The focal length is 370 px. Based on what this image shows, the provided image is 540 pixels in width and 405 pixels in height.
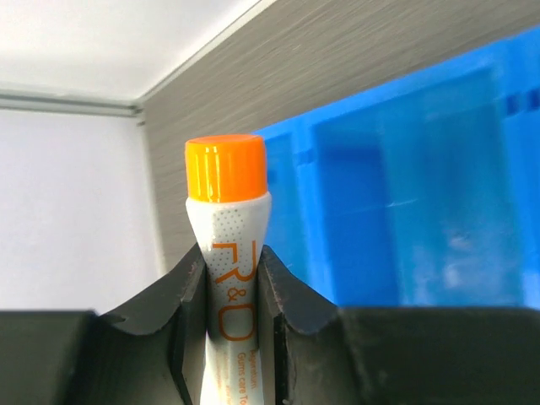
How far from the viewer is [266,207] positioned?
12.0cm

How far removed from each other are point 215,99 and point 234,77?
5.3cm

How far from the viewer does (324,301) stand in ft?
0.29

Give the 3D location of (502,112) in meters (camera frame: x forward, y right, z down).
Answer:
(0.215, 0.129, -0.050)

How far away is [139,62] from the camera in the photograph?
62.2cm

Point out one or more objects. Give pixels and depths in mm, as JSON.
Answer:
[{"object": "tube", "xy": [227, 219], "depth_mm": 113}]

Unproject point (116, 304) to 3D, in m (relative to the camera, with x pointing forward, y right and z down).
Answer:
(0.744, -0.325, 0.216)

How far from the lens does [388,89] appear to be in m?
0.26

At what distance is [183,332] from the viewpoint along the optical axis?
0.210 ft

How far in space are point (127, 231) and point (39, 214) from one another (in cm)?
18.0

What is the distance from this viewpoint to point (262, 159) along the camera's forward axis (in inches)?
4.62

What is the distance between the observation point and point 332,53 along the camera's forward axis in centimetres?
41.8

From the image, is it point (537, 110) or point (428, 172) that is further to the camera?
point (428, 172)

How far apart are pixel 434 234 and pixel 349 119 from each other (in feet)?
0.47

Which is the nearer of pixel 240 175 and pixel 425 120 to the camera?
pixel 240 175

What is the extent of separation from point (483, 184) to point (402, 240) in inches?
3.49

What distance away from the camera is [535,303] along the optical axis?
21.1 cm

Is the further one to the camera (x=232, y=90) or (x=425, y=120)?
(x=232, y=90)
